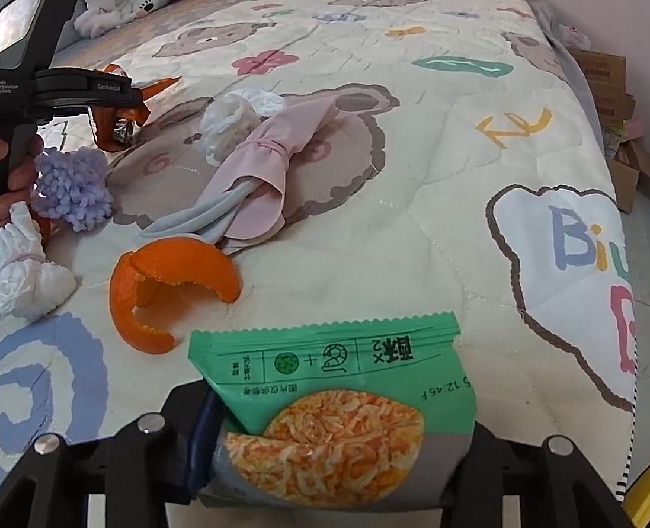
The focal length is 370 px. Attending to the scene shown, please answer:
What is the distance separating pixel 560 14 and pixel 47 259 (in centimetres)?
154.5

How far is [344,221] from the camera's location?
0.594ft

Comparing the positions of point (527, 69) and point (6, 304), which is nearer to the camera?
point (6, 304)

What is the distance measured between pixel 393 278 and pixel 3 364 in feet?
0.701

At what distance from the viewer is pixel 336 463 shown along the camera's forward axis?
0.067m

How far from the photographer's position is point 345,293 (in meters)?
0.152

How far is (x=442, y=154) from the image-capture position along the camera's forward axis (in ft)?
0.699

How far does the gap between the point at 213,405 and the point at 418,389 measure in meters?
0.052

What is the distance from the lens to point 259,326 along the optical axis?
0.144 meters

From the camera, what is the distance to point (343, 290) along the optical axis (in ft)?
0.503

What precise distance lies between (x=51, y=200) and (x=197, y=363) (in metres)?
0.186

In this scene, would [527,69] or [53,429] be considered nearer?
[53,429]

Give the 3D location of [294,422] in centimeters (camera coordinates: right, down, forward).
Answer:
(-0.7, 3.7, 8.0)

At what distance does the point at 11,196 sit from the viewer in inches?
6.51

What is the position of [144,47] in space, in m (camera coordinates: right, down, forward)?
(-0.395, -0.485, 0.633)

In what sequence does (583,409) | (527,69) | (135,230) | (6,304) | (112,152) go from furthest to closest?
(527,69) → (112,152) → (135,230) → (6,304) → (583,409)

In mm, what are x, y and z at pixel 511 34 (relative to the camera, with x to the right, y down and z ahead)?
(288, -346, 418)

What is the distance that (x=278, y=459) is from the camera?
0.070 metres

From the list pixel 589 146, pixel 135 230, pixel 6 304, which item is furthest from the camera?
pixel 589 146

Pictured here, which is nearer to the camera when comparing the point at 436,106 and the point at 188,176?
the point at 188,176

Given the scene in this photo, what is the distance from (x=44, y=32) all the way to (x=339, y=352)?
24.2 cm

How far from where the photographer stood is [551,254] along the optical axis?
6.10 inches

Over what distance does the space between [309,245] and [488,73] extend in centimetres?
28.1
